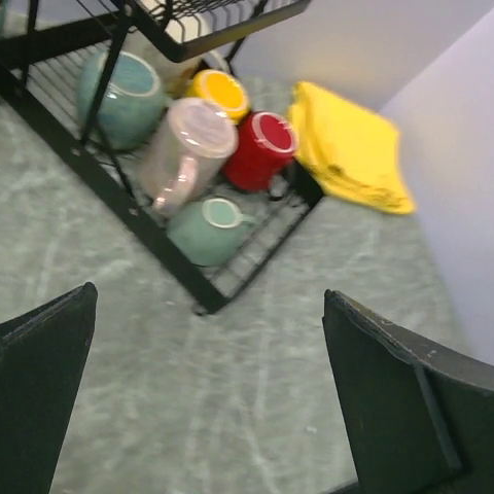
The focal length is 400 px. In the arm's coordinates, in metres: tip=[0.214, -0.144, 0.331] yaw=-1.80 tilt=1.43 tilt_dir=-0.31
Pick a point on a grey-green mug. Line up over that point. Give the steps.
Grey-green mug: at (209, 231)
Going straight down, the gripper lands at: (56, 408)
Gap right in the picture ~ 0.114 m
Gap up in the picture ~ 0.197 m
Picture right, in the arm's axes = (cos(yaw), sin(yaw)) = (cos(-1.80), sin(-1.80)) = (-0.227, -0.974)
Picture up, in the arm's axes = (-sin(yaw), cos(yaw)) = (0.974, -0.227)
Move = gap right * picture right + gap up * picture up = 0.114 * (-0.227, -0.974) + 0.197 * (0.974, -0.227) = (0.166, -0.156) m
Target = tip + move = (0.214, -0.144) + (0.166, -0.156) = (0.380, -0.300) m
Distance to move = sqrt(0.166**2 + (-0.156)**2) = 0.228 m
Lined up already (within 0.02 m)? 0.228 >= 0.02, so no
